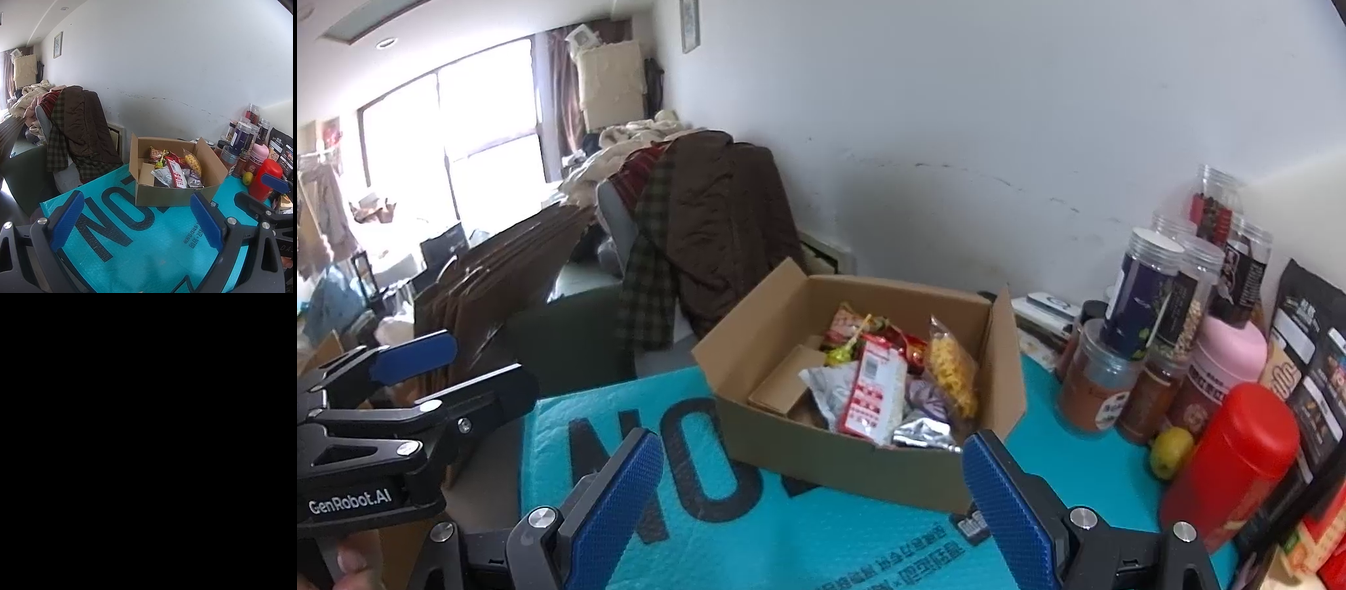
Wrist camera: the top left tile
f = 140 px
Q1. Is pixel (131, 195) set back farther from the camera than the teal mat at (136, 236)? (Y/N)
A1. Y

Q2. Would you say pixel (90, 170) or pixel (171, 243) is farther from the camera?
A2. pixel (90, 170)

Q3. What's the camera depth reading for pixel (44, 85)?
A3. 1567mm

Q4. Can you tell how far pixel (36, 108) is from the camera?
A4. 556mm

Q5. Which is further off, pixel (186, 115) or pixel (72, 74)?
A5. pixel (72, 74)

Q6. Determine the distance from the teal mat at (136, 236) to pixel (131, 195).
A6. 132mm

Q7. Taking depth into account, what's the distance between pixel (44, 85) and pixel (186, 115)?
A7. 2126mm

